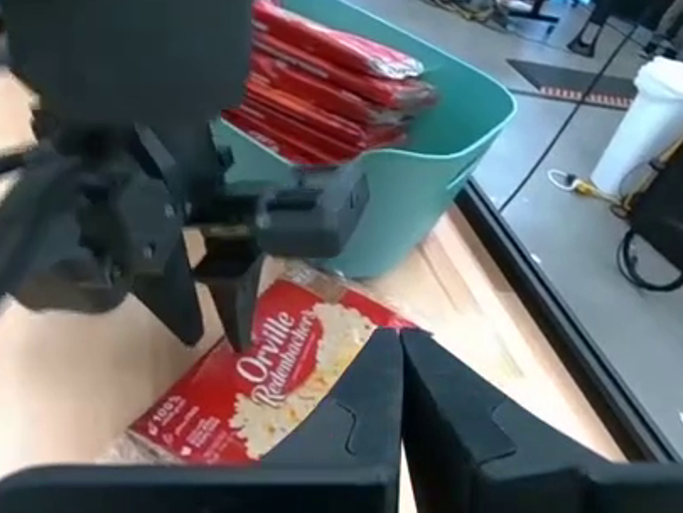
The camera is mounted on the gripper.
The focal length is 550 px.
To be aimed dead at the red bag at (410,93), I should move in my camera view up.
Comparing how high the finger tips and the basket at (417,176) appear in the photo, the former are lower.
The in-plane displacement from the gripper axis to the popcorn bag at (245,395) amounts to 0.07 meters left and 0.11 meters down.
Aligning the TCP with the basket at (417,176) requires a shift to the right.
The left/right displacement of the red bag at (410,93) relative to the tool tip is 0.03 meters right.
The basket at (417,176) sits 0.32 meters from the camera.
